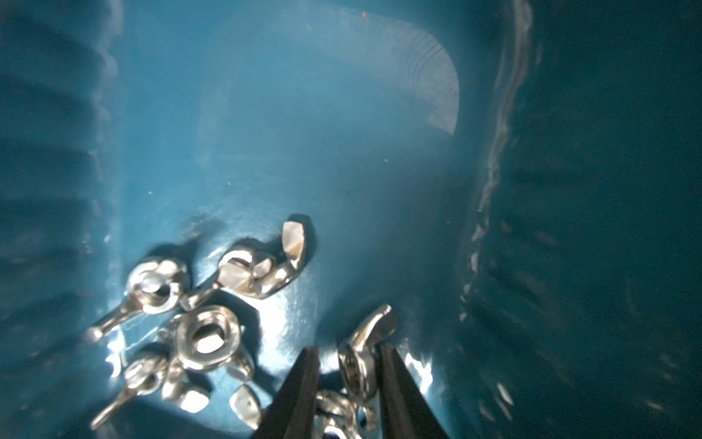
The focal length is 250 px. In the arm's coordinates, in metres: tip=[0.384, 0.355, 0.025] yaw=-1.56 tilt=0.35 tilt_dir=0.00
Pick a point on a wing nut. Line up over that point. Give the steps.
Wing nut: pixel (361, 361)
Going straight down, the gripper lands at: (349, 360)
Offset right in the image: about 0.004 m
Offset up in the image: about 0.005 m
Image right, in the arm's axes = (cos(yaw), sin(yaw)) = (cos(-1.56), sin(-1.56)) = (0.011, -1.000)
Image up, in the arm's axes = (-sin(yaw), cos(yaw)) = (1.000, 0.011)
Move = offset right * image right + offset up * image up = 0.004 * (0.011, -1.000) + 0.005 * (1.000, 0.011) = (0.005, -0.004) m
New position = tip + move = (0.384, 0.355) + (0.005, -0.004) = (0.389, 0.351) m
Length of the move = sqrt(0.005^2 + (-0.004)^2) = 0.006 m
Lined up before the move (within 0.02 m)? 0.006 < 0.02, so yes
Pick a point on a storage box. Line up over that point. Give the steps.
Storage box: pixel (304, 132)
Going straight down, the gripper lands at: (349, 360)
Offset right in the image: about -0.017 m
Offset up in the image: about 0.079 m
Image right, in the arm's axes = (cos(yaw), sin(yaw)) = (cos(-1.56), sin(-1.56)) = (0.011, -1.000)
Image up, in the arm's axes = (-sin(yaw), cos(yaw)) = (1.000, 0.011)
Move = offset right * image right + offset up * image up = -0.017 * (0.011, -1.000) + 0.079 * (1.000, 0.011) = (0.079, 0.018) m
New position = tip + move = (0.384, 0.355) + (0.079, 0.018) = (0.463, 0.373) m
Length of the move = sqrt(0.079^2 + 0.018^2) = 0.081 m
Lined up before the move (within 0.02 m)? 0.081 >= 0.02, so no
